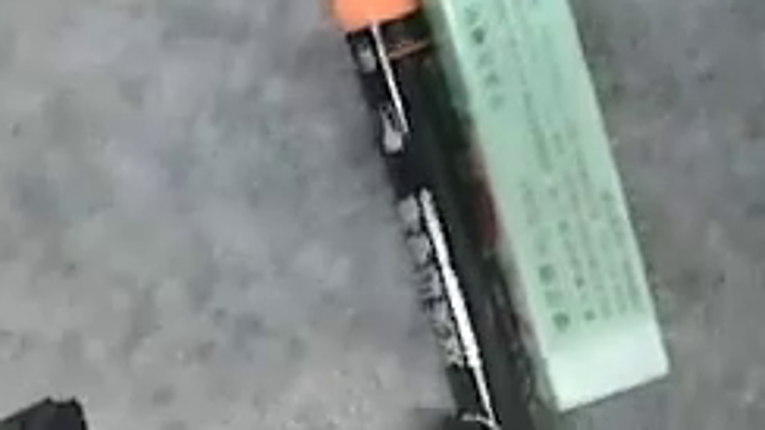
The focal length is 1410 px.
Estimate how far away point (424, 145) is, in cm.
19.8
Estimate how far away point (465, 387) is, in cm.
20.1
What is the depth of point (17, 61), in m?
0.194
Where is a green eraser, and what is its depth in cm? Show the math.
Pixel: (500, 7)
Endpoints: (489, 192), (613, 156)
Apparent span = √((613 - 489)² + (192 - 156)²) = 129 px
Actual span ≈ 1.8 cm
Depth = focal length × actual span / apparent span = 1410 × 1.8 / 129 = 19.7 cm
